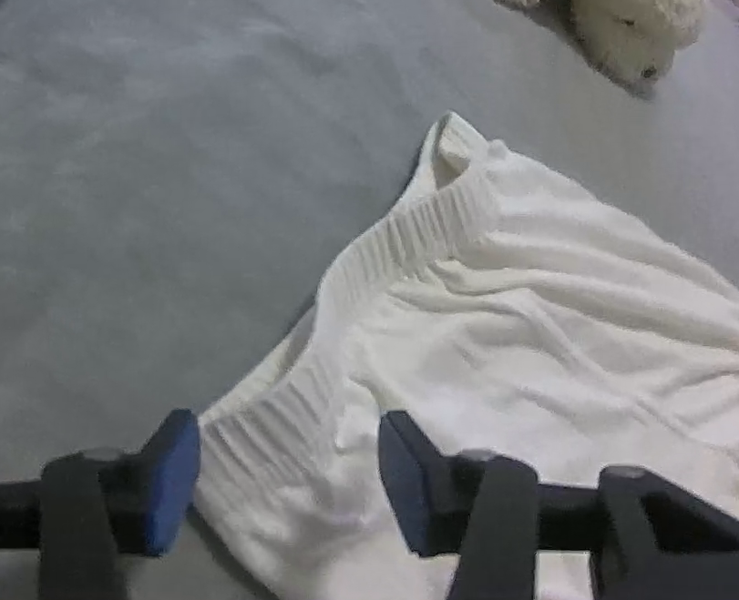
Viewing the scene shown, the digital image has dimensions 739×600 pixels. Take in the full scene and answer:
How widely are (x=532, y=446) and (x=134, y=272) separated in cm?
14.5

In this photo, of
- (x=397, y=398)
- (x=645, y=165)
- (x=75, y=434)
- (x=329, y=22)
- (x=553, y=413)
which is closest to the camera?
(x=75, y=434)

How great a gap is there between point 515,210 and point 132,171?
0.535 ft

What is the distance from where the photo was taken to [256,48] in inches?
11.07

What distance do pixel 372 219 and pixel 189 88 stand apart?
8.7 centimetres

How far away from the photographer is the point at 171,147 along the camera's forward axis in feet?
0.737

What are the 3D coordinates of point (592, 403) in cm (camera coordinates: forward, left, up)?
(25.7, -8.9, -4.1)

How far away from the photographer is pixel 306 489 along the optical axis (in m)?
0.173

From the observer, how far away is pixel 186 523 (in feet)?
0.527

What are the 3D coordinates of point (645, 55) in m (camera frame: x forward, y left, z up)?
(0.495, -0.230, 0.194)

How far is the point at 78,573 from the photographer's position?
0.066 m

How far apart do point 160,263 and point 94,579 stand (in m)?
0.143

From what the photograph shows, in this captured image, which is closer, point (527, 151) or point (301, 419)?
point (301, 419)

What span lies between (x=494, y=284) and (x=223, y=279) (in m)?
0.110

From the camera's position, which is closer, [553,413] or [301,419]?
[301,419]

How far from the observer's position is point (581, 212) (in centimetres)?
32.7

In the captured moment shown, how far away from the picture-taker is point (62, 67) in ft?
0.719

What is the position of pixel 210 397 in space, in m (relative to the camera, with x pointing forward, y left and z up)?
(0.182, 0.043, -0.027)

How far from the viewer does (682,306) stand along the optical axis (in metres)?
0.332

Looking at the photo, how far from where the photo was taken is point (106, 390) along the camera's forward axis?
0.167 m

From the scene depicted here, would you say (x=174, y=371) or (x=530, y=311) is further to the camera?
(x=530, y=311)

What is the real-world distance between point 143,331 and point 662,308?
0.249 metres

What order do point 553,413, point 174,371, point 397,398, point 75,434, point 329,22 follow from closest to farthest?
1. point 75,434
2. point 174,371
3. point 397,398
4. point 553,413
5. point 329,22
